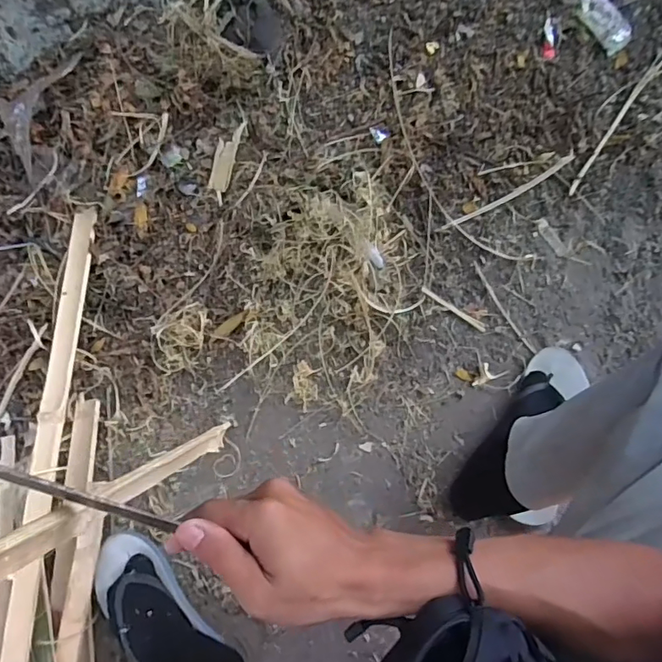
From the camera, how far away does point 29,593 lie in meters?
0.626

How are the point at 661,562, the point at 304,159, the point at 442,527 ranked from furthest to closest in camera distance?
the point at 304,159, the point at 442,527, the point at 661,562

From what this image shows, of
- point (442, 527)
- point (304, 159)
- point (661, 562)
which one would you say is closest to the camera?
point (661, 562)

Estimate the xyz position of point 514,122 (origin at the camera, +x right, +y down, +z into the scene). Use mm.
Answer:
(306, -348, 842)

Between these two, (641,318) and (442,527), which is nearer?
(442,527)

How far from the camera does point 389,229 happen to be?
80.3 cm

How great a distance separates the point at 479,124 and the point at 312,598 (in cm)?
77.2

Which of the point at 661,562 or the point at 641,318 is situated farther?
the point at 641,318

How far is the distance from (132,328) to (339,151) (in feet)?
1.395

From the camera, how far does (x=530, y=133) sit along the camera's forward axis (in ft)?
2.769

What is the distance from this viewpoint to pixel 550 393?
2.375 ft

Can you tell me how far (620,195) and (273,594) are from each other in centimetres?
85.3

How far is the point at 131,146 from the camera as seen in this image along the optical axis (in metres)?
0.746

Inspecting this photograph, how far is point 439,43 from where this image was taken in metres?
0.835

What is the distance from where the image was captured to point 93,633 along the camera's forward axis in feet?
2.232

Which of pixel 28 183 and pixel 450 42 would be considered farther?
pixel 450 42

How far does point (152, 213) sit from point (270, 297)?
0.715 feet

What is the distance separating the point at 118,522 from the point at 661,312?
0.880 m

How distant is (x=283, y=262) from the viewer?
76.4 cm

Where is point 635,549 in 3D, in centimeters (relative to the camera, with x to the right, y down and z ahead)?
(20.1, 14.5, 33.4)

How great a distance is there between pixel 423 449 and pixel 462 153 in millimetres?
481

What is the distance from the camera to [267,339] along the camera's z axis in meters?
0.765

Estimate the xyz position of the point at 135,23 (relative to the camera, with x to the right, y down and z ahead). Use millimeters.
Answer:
(-300, -473, 775)
